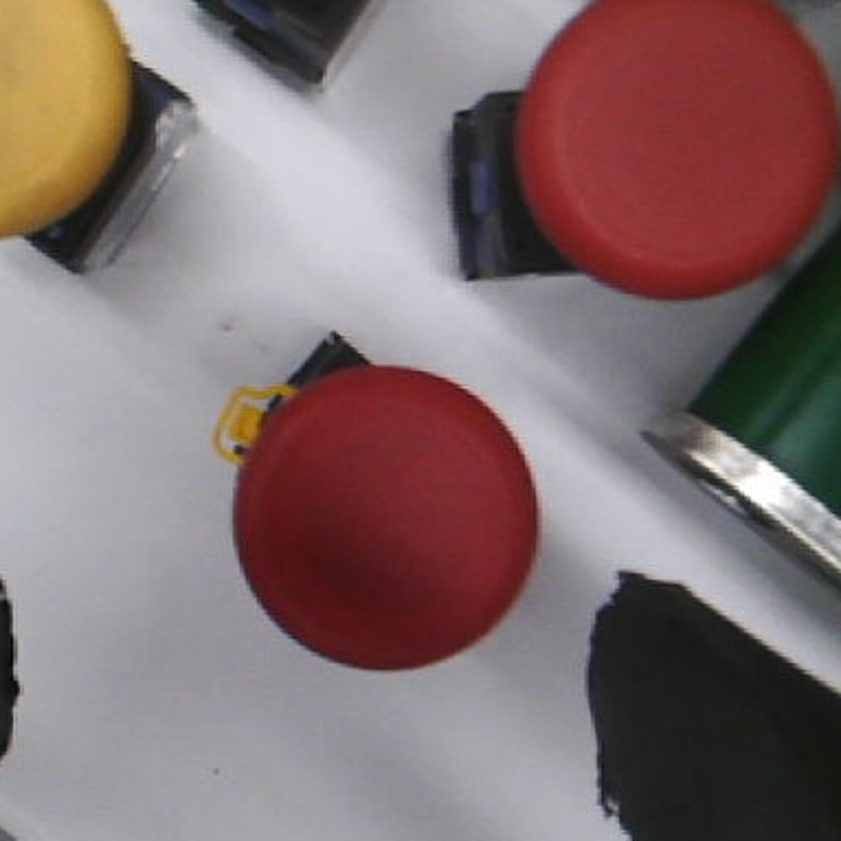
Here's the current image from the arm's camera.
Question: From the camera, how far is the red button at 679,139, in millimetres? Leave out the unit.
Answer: 128

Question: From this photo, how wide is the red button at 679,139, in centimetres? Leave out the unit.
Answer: 3.7

